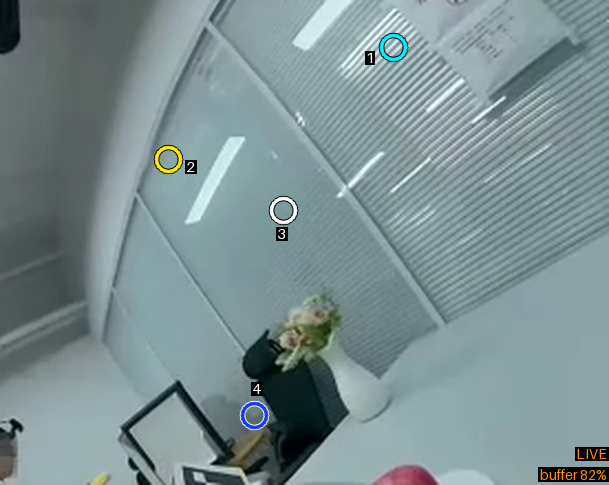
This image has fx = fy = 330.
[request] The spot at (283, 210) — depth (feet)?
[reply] Depth: 4.9 ft.
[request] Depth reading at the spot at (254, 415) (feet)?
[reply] Depth: 6.7 ft.
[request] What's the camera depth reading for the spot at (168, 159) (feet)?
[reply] 6.4 ft.
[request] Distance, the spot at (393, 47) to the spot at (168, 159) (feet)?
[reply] That's roughly 4.4 ft.
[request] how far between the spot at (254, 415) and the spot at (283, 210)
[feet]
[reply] That's roughly 4.6 ft.
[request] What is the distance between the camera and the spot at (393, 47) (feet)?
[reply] About 3.5 ft from the camera.
